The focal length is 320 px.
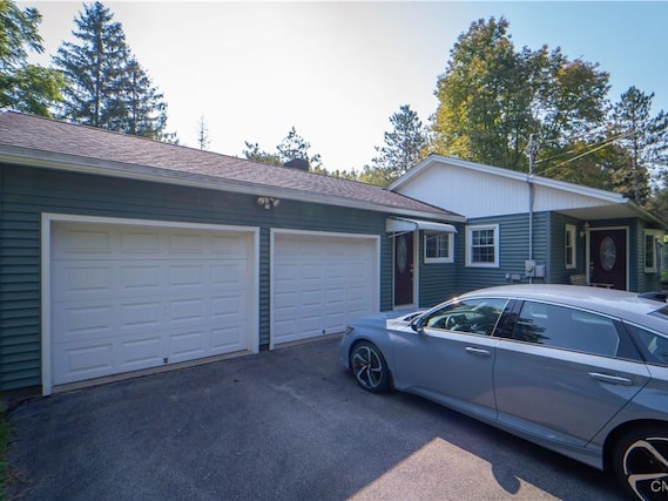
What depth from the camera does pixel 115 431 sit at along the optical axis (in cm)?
324

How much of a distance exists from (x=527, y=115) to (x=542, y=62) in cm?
323

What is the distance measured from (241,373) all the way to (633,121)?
31.9 meters

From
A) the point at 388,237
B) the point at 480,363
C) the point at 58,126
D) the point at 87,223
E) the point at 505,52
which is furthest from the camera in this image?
the point at 505,52

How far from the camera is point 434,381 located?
351 centimetres

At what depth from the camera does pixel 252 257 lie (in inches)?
231

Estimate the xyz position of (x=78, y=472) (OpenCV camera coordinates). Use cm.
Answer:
(-215, 186, 261)

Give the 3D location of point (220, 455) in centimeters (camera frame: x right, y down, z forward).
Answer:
(-103, 185, 286)

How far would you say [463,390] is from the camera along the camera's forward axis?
10.7 ft

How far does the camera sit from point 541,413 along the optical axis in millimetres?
2732

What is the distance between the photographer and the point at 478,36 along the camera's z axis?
1958 centimetres

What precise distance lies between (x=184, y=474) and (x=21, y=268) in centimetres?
329

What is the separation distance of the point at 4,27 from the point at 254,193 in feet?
33.0

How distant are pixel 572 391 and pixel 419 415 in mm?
1588

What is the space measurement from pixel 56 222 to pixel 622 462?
6.25 meters

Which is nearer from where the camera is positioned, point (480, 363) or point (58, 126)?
point (480, 363)

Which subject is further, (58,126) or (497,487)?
(58,126)

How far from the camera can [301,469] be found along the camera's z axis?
269 centimetres

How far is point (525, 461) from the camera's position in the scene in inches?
112

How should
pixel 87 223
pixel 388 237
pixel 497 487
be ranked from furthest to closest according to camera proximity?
1. pixel 388 237
2. pixel 87 223
3. pixel 497 487

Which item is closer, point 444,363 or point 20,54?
point 444,363

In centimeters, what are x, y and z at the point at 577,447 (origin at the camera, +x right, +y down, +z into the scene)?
(187, 153, 256)

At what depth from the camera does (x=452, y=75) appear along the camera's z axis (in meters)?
20.5
